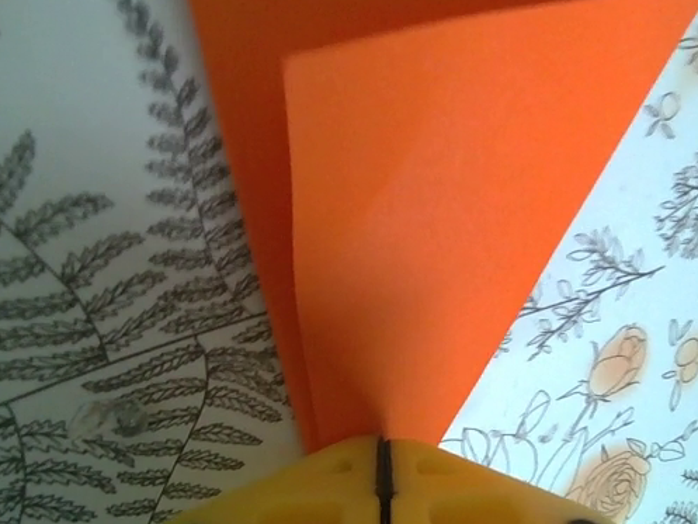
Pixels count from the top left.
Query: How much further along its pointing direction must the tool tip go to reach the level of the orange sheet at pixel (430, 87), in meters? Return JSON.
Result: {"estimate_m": 0.015}
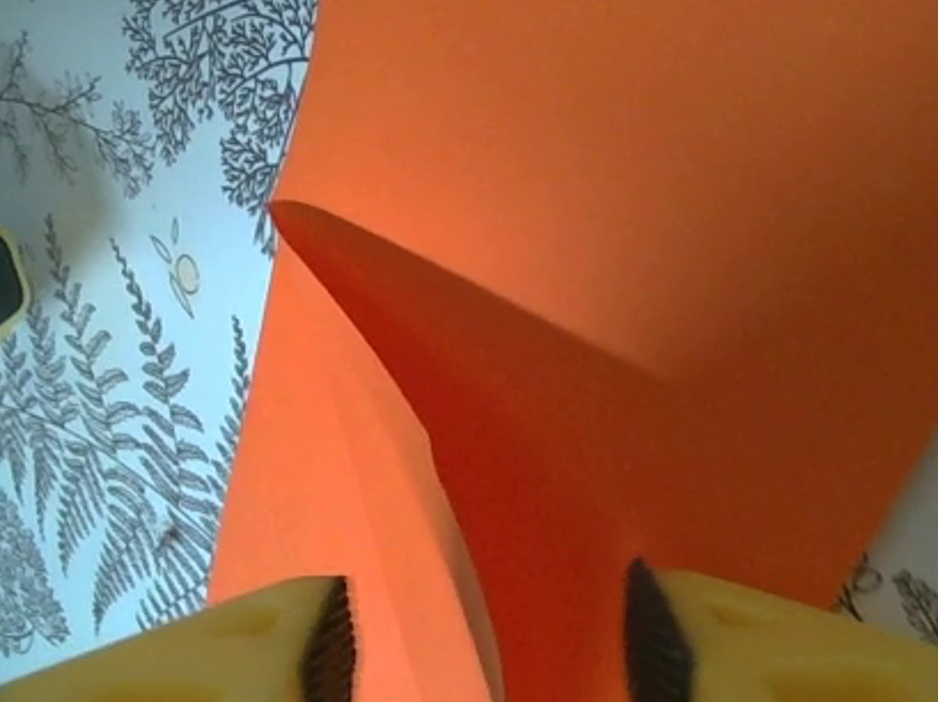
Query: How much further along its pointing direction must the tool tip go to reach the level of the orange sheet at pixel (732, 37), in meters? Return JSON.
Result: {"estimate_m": 0.023}
